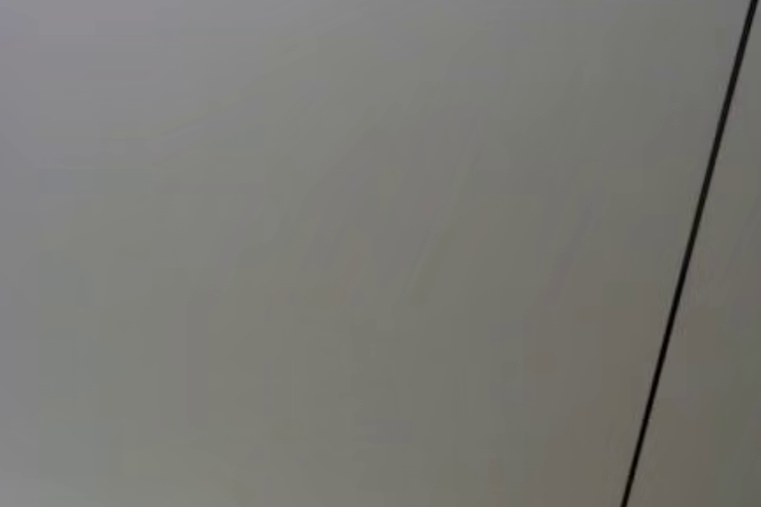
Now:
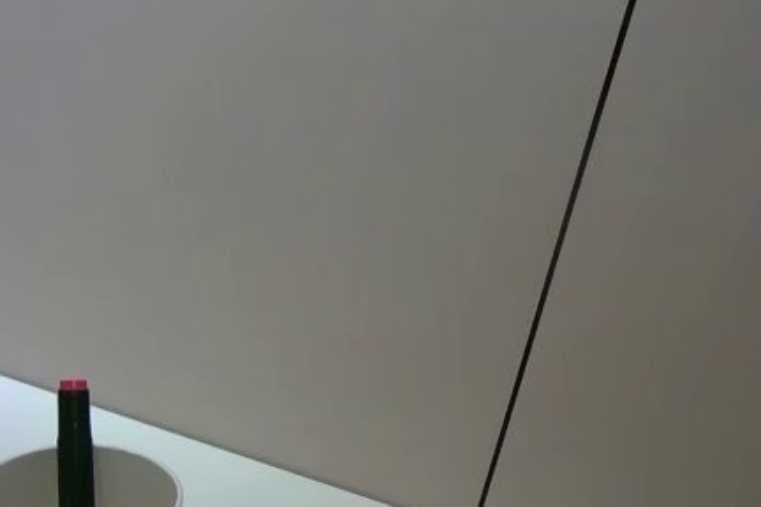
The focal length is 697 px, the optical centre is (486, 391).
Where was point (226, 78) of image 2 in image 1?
[315, 292]
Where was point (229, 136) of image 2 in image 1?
[319, 348]
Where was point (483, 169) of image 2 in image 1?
[596, 370]
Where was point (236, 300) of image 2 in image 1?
out of view
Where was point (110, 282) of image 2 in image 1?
[191, 500]
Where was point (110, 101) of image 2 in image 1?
[196, 320]
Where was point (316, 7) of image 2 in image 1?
[409, 219]
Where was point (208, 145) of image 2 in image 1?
[296, 358]
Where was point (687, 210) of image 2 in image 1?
out of view
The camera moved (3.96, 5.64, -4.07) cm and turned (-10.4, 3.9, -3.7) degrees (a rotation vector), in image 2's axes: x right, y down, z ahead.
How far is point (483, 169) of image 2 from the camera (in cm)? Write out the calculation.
Match in image 1: (596, 370)
Lens distortion: small
Corrected for the turn = (596, 370) rotated by (10.4, -3.9, 3.7) degrees = (555, 248)
Disparity in y = 248 - 169 = 79 px
Pixels from centre = 248 - 391 = -143 px
Depth = (focal length * move down - pixels from centre * move ahead) / disparity = (697 * 5.64 - (-143) * (-4.07)) / 79 = (3931.08 - 582.01) / 79 = 3349.07 / 79 = 42.4 cm
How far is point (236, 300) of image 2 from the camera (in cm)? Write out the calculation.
Match in image 1: out of view, so can't triangulate
Estimated depth: about 49.7 cm
